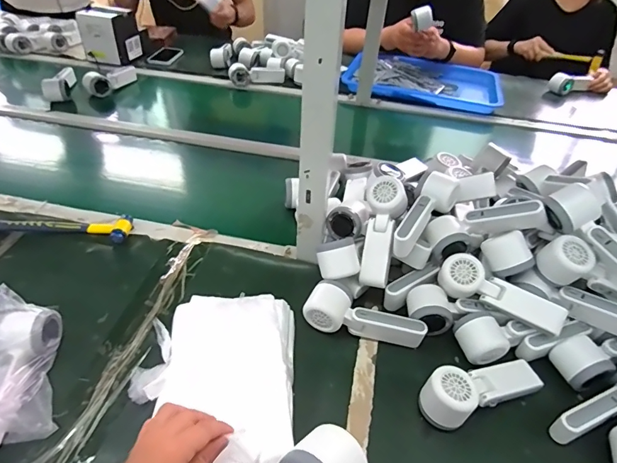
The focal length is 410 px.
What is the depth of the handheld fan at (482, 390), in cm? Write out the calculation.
Endpoints: (420, 411), (526, 362)
True size ≈ 14.7 cm
Size in the image = √((526 - 420)² + (411 - 362)²) = 117 px
Distance = focal length · true size / size in the image = 410 · 14.7 / 117 = 51.5 cm
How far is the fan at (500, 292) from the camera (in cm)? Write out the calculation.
Endpoints: (441, 266), (562, 327)
True size ≈ 18.8 cm
Size in the image = √((562 - 441)² + (327 - 266)²) = 136 px
Distance = focal length · true size / size in the image = 410 · 18.8 / 136 = 56.7 cm
